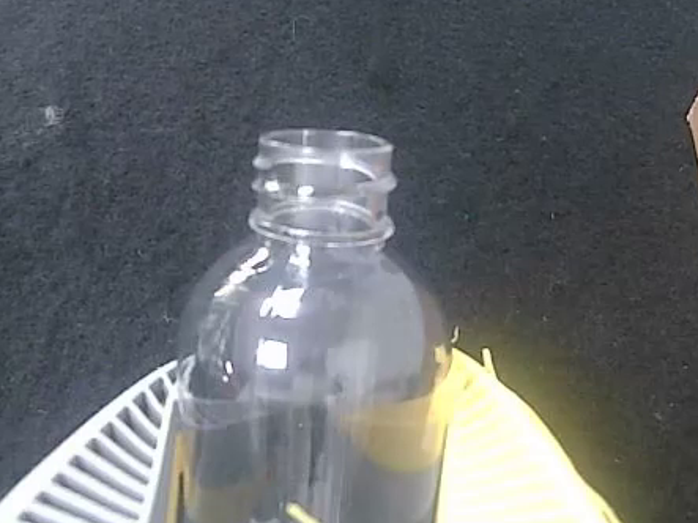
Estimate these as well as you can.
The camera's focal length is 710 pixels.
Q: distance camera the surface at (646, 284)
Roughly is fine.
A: 205mm.
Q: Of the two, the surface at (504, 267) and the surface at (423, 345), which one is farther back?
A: The surface at (504, 267).
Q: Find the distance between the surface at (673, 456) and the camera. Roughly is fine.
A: 176mm.
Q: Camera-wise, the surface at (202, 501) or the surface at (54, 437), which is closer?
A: The surface at (202, 501).
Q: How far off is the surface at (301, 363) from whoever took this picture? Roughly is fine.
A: 101mm.
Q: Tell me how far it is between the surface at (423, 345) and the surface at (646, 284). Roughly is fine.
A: 120mm.
